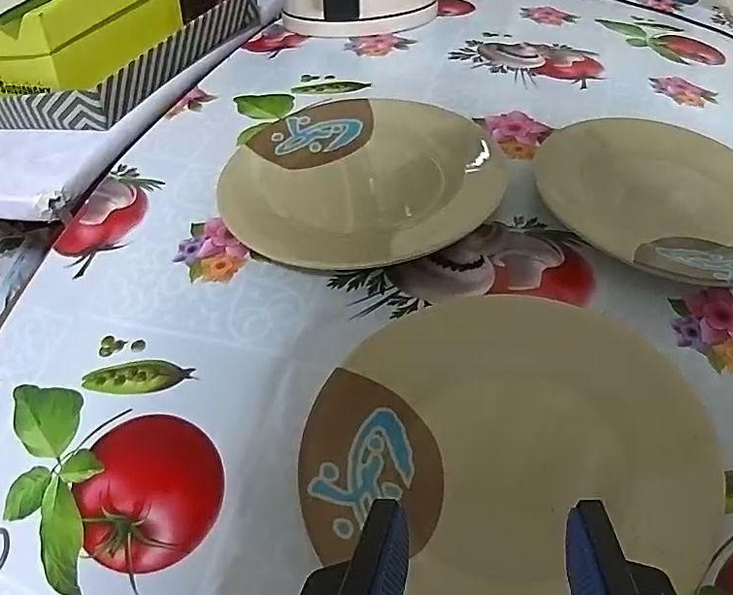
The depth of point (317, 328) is 25.7 cm.
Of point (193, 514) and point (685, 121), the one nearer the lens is point (193, 514).
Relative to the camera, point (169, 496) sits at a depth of 20.8 cm.
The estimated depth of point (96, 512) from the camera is 20.6 cm.
